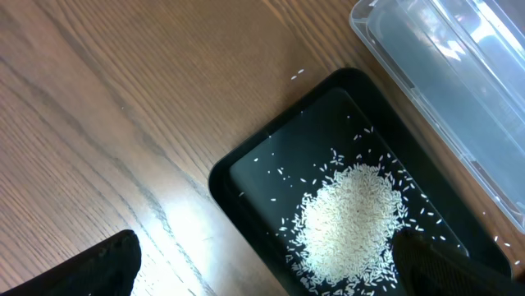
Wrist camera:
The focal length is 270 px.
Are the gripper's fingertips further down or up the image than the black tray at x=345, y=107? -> Down
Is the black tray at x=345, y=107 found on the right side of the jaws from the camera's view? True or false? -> True
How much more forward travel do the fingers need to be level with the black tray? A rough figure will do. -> Approx. 8 inches
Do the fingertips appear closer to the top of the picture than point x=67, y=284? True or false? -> True
